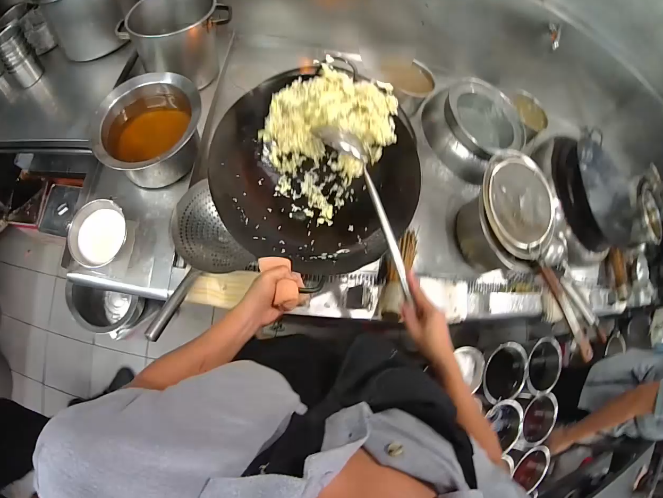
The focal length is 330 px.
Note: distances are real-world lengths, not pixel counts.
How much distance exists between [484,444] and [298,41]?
1372 millimetres

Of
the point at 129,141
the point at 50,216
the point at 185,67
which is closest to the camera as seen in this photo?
the point at 129,141

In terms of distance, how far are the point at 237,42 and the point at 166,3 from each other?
367 mm

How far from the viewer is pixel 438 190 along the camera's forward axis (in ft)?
3.156

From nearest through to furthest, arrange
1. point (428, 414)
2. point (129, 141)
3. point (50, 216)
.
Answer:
point (428, 414) < point (129, 141) < point (50, 216)

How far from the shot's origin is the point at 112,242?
24.47 inches

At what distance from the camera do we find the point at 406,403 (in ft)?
0.908

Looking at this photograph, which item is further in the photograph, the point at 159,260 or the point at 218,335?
the point at 159,260

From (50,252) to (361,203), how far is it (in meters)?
1.636

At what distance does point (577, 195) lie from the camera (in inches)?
36.48

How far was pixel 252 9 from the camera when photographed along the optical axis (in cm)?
95.7

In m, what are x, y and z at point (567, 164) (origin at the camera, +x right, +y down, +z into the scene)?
(0.896, -0.280, 0.961)

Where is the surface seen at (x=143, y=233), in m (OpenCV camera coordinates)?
(-0.459, -0.031, 0.709)

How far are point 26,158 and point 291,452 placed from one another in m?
1.838

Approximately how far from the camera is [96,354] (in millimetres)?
1267

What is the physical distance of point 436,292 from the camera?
74.4 centimetres

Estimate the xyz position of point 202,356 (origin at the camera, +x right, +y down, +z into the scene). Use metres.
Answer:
(-0.186, 0.162, 0.440)

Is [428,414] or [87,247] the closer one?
[428,414]

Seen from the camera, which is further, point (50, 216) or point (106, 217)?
point (50, 216)

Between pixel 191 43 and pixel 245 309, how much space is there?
72.0 cm

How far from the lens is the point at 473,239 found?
0.869 meters

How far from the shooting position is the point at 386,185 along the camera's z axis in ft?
2.357

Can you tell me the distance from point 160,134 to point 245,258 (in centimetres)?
40.3
